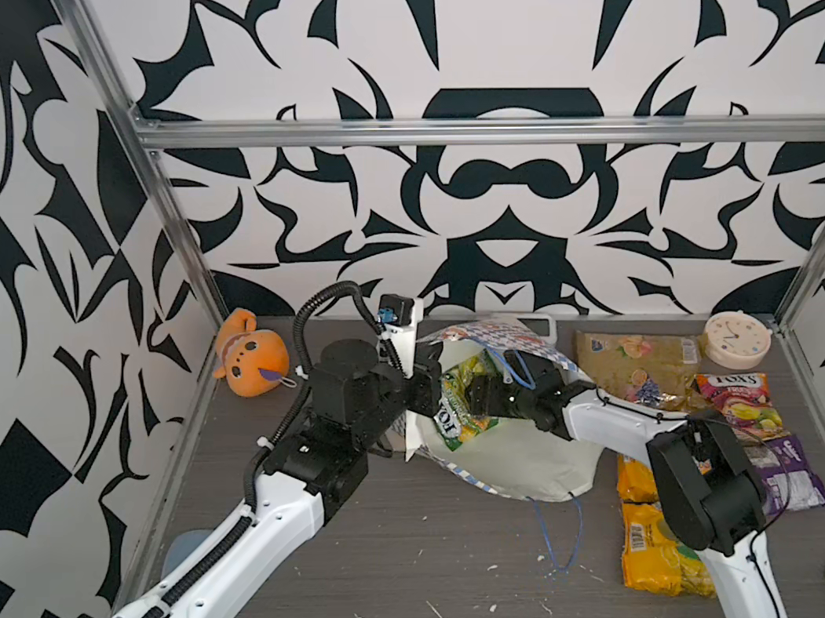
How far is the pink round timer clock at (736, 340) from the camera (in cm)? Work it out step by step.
Opposite edges: (703, 333), (770, 347)
Actual span ~ 12.9 cm
Span in pixels = sqrt((770 - 703)**2 + (347 - 333)**2) = 68 px
Focal length ~ 590 px
Depth = focal length * actual span / span in pixels = 590 * 12.9 / 68 = 111.9 cm
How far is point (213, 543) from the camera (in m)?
0.482
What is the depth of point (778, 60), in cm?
89.2
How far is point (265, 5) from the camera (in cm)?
82.6
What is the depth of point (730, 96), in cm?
93.7
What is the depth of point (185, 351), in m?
1.140
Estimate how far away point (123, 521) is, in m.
0.949
